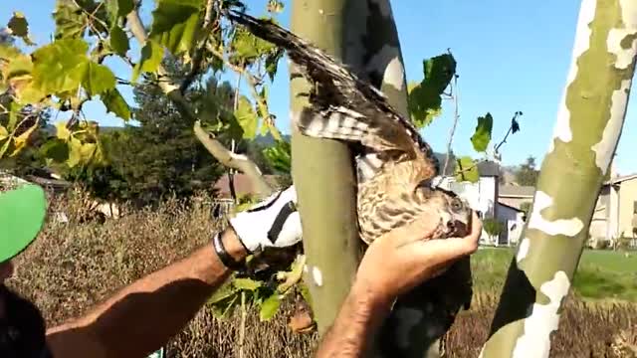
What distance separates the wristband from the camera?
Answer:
It's 2.42 m away.
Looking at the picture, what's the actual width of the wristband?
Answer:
0.02 m, roughly.
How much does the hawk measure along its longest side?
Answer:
Roughly 0.40 m.
